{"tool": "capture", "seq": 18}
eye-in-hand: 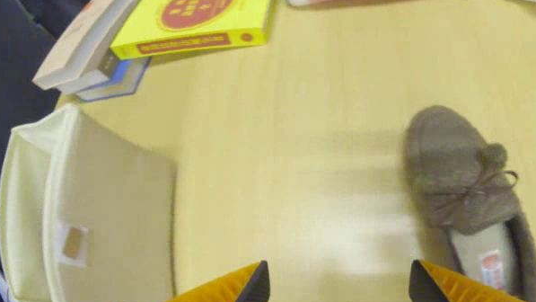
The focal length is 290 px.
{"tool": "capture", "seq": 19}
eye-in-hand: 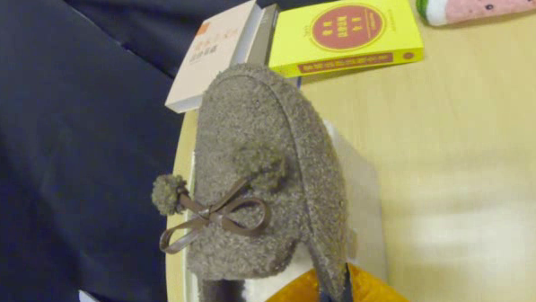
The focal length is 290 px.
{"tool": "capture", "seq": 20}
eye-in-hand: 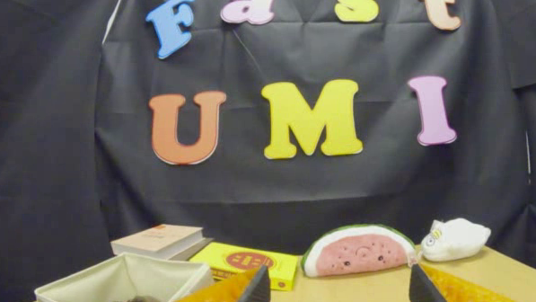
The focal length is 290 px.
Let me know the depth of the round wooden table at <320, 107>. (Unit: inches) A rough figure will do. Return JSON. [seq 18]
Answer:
{"answer_in": 12}
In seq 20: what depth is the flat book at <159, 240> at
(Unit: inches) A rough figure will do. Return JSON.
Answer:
{"answer_in": 29}
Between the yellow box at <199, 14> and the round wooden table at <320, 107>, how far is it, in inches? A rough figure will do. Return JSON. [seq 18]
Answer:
{"answer_in": 10}
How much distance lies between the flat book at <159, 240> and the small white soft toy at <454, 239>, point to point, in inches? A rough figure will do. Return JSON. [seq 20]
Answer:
{"answer_in": 31}
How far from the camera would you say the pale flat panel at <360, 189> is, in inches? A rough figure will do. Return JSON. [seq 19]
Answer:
{"answer_in": 12}
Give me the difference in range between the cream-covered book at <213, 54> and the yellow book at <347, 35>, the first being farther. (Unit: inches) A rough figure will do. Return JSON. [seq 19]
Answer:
{"answer_in": 4}
